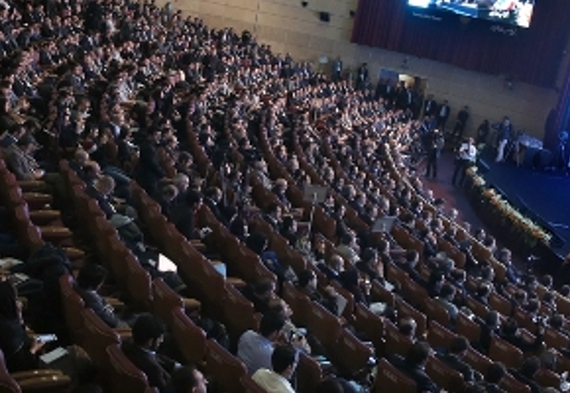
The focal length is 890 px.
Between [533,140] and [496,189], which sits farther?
[533,140]

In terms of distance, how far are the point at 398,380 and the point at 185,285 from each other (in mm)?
2079

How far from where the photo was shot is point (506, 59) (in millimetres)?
23929

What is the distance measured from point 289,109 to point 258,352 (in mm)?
11396

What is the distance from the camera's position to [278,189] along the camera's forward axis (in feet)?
34.7

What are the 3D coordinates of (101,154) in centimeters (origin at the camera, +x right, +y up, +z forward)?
(-210, 48, 1041)

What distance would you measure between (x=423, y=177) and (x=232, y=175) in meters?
8.91

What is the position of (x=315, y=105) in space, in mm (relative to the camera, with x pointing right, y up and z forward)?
(610, 1793, 17645)

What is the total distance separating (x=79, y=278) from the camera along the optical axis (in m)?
5.63

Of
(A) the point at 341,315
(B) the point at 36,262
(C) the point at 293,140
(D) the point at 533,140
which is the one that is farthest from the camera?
(D) the point at 533,140

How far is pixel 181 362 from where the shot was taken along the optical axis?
5665 mm

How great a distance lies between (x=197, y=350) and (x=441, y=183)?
1406 centimetres

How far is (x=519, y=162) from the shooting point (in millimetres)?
20519

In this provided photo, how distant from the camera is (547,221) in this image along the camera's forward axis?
14.8 meters

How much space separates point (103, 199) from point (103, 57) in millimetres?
7380

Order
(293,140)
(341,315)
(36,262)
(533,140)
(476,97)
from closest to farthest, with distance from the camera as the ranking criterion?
(36,262), (341,315), (293,140), (533,140), (476,97)

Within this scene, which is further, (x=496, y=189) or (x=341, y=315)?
(x=496, y=189)

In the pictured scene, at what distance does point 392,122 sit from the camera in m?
20.2

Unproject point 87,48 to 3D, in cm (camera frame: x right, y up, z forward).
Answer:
(-331, 249, 1535)

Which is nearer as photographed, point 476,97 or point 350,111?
point 350,111

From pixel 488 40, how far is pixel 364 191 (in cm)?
1346

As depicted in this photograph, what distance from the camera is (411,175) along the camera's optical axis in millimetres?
16717

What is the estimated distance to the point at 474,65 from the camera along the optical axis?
2461 centimetres
